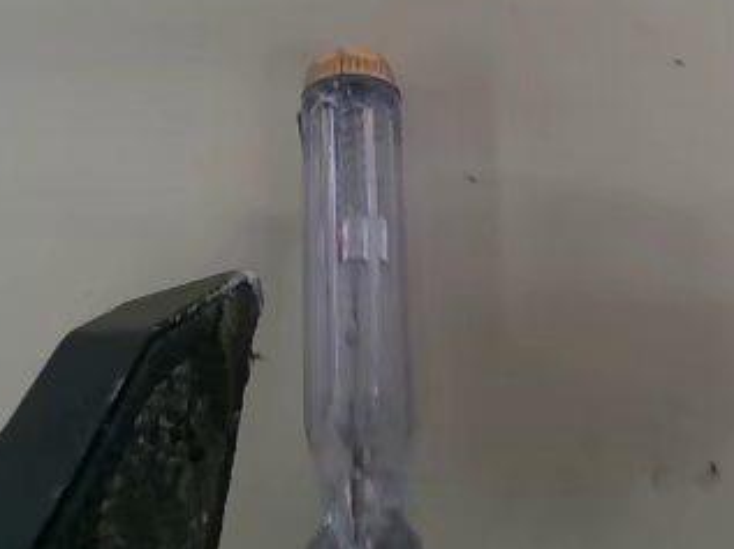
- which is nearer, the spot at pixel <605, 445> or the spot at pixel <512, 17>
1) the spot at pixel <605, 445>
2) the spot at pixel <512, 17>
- 1) the spot at pixel <605, 445>
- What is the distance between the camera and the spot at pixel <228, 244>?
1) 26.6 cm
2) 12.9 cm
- 2) 12.9 cm
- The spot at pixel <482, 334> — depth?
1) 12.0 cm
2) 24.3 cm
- 1) 12.0 cm
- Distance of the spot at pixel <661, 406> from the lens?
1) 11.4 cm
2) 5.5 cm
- 1) 11.4 cm
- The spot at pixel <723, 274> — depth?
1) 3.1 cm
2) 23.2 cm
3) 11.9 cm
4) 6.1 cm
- 3) 11.9 cm
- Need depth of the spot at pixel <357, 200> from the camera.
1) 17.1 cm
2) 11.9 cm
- 2) 11.9 cm
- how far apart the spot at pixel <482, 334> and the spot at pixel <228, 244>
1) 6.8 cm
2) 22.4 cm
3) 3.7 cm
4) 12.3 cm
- 3) 3.7 cm
